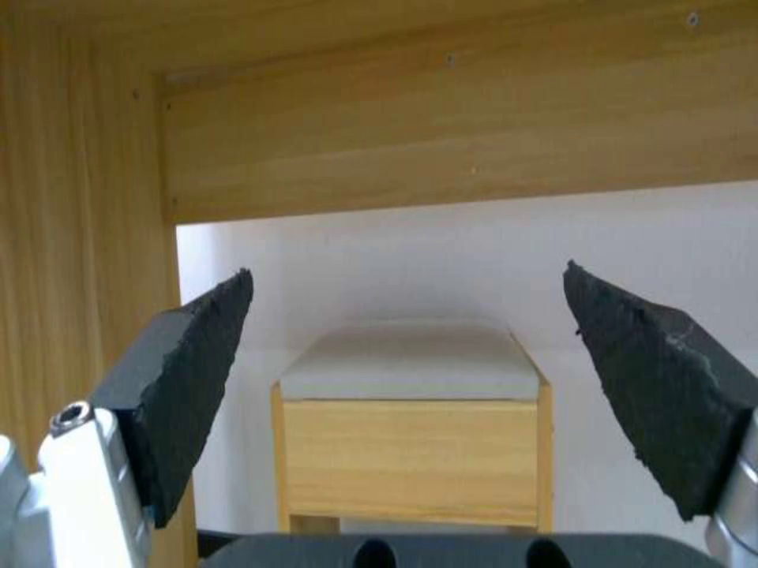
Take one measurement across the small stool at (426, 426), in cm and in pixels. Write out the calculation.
Actual span ~ 34.3 cm
Edge pixels: (273, 427), (552, 426)
Span in the image = sqrt((552 - 273)**2 + (427 - 426)**2) = 279 px
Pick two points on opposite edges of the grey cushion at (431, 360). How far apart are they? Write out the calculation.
Actual span ~ 30.4 cm
Edge pixels: (298, 360), (527, 360)
Span in the image = 527 - 298 = 229 px
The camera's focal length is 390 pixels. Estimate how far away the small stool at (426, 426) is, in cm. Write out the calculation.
Depth = focal length * actual span / span in the image = 390 * 34.3 / 279 = 47.9 cm
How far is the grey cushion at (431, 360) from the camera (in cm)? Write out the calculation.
Depth = focal length * actual span / span in the image = 390 * 30.4 / 229 = 51.8 cm
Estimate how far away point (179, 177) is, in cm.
70.7
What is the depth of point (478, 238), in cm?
69.4
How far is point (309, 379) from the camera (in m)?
0.492
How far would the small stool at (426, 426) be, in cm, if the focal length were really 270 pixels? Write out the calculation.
Depth = focal length * actual span / span in the image = 270 * 34.3 / 279 = 33.2 cm
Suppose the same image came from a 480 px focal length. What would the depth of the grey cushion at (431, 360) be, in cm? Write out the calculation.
Depth = focal length * actual span / span in the image = 480 * 30.4 / 229 = 63.7 cm
